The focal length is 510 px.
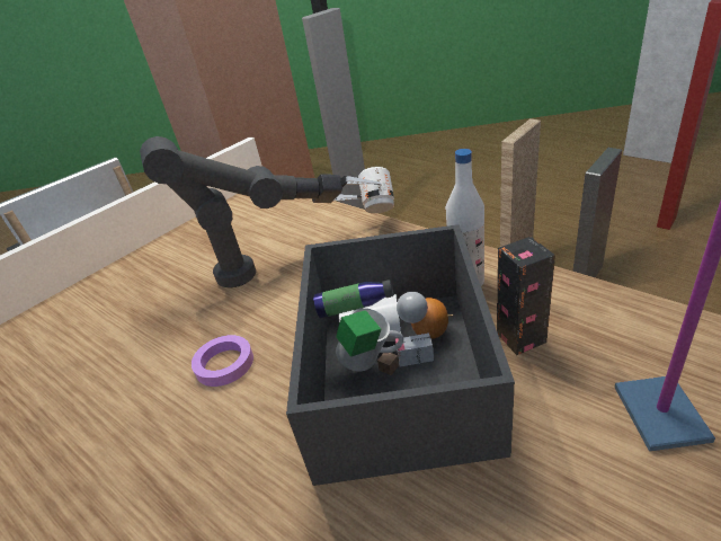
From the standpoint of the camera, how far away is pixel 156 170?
1.01 m

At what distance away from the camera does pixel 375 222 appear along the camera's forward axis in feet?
4.44

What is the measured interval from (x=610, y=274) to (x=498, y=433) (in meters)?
1.91

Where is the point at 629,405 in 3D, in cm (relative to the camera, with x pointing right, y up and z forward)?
(42.4, -21.2, 76.5)

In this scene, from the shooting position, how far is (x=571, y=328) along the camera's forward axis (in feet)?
3.07

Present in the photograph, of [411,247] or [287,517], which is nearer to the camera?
[287,517]

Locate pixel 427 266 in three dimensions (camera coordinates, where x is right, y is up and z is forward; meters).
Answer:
(0.137, 0.008, 1.012)

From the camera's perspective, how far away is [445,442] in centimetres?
71.8

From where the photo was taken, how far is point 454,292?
105.3cm

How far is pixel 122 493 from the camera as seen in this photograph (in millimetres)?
814

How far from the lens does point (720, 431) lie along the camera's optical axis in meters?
0.72

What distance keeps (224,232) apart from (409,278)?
16.73 inches

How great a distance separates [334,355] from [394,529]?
1.163 feet

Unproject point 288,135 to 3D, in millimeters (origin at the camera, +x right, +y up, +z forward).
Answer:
(-300, 576, 2204)

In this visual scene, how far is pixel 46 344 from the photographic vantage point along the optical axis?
1143mm

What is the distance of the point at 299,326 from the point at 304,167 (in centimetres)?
162.9

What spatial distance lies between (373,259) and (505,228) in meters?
1.29

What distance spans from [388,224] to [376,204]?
113mm

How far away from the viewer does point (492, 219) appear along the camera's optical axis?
2.86 m

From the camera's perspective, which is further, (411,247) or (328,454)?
(411,247)
